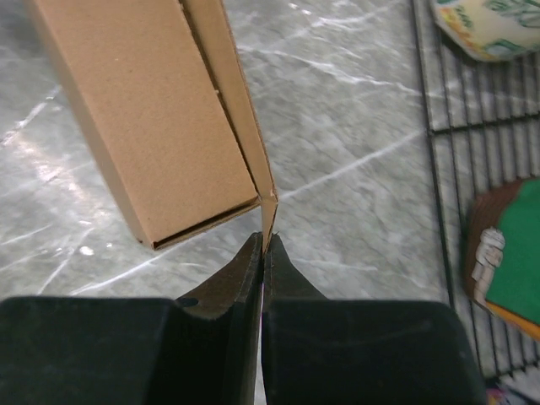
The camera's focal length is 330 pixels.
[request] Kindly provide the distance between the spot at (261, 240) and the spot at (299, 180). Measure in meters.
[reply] About 0.121 m.
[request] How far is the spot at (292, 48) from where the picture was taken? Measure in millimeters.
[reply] About 242 mm.
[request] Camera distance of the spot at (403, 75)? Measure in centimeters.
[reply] About 25.9 cm.
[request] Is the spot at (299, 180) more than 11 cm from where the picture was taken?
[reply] Yep.
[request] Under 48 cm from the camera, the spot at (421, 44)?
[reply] Yep.
